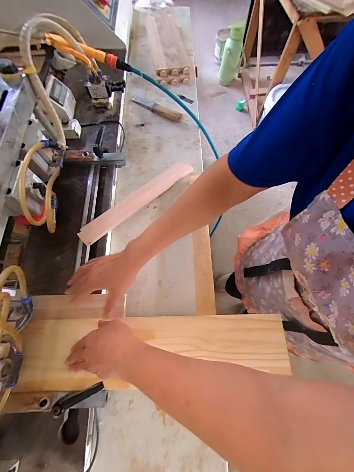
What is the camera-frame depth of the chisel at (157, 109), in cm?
65.4
